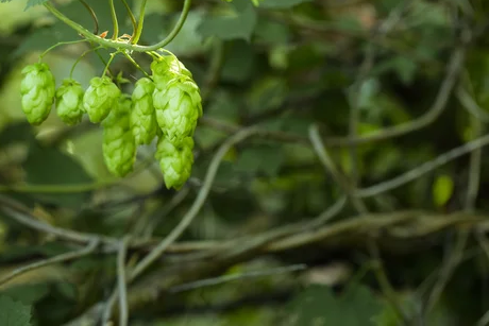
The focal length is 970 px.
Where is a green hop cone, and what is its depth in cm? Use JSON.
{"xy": [119, 139], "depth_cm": 46.1}
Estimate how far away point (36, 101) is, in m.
0.44
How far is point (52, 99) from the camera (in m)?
0.44
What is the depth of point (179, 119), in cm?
41.2
